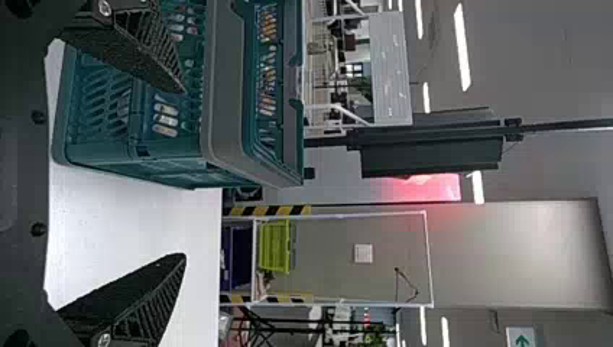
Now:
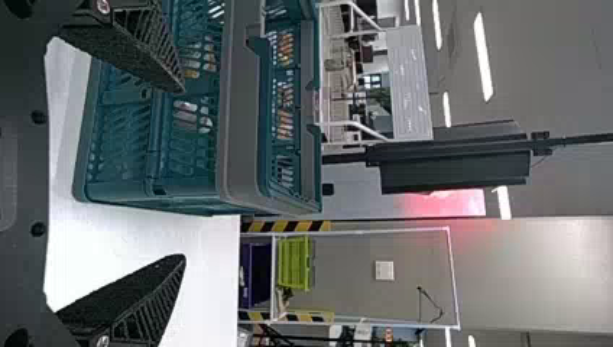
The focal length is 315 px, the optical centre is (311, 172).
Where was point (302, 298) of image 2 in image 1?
[283, 281]
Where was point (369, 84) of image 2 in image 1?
[351, 73]
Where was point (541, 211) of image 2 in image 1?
[512, 197]
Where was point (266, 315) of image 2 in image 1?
[247, 298]
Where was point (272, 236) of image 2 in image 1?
[253, 220]
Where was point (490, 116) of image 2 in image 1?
[467, 104]
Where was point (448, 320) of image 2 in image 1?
[423, 299]
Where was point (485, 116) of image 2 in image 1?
[462, 104]
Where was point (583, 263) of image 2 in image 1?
[547, 244]
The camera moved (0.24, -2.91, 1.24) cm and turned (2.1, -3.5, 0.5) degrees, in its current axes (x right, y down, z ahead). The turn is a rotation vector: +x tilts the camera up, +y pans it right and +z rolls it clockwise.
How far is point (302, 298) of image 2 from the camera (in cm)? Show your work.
In image 1: (283, 281)
Lens distortion: small
With the camera's turn undone = (283, 281) rotated by (-2.1, 3.5, -0.5) degrees = (303, 294)
Shift in y = 294 − 298 = -4 px, too small to triangulate
Estimated depth ≈ 226.6 cm
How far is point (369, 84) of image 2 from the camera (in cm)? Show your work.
In image 1: (351, 73)
Lens distortion: small
With the camera's turn undone = (351, 73) rotated by (-2.1, 3.5, -0.5) degrees = (369, 84)
Shift in x = 369 − 369 = 0 px, too small to triangulate
Estimated depth ≈ 865.3 cm
